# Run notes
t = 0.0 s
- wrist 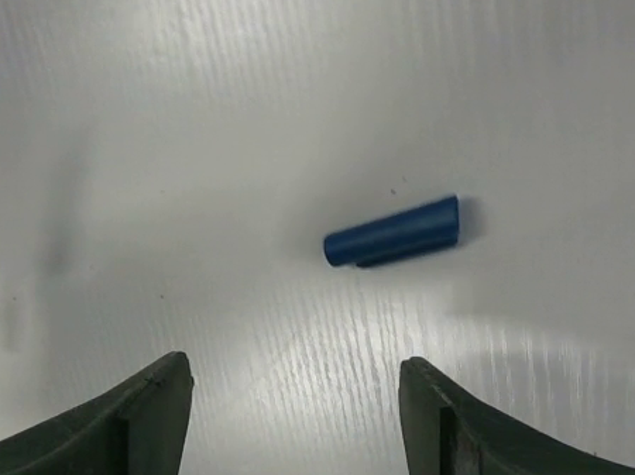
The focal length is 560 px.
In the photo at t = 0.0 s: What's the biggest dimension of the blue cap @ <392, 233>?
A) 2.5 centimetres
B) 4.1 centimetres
B) 4.1 centimetres
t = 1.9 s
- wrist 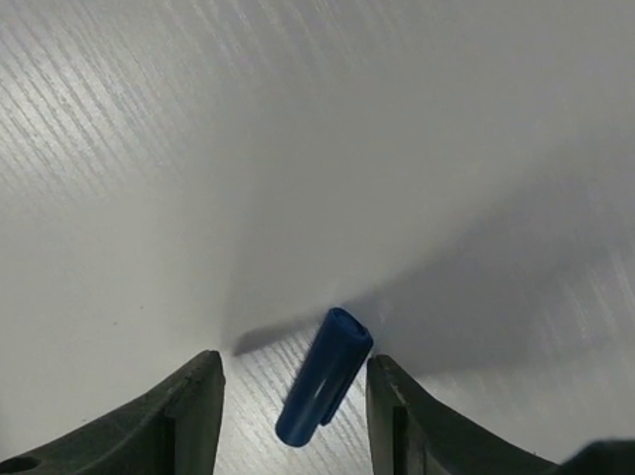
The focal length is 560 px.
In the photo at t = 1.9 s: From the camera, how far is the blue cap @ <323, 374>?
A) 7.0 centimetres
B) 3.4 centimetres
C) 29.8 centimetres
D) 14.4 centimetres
D) 14.4 centimetres
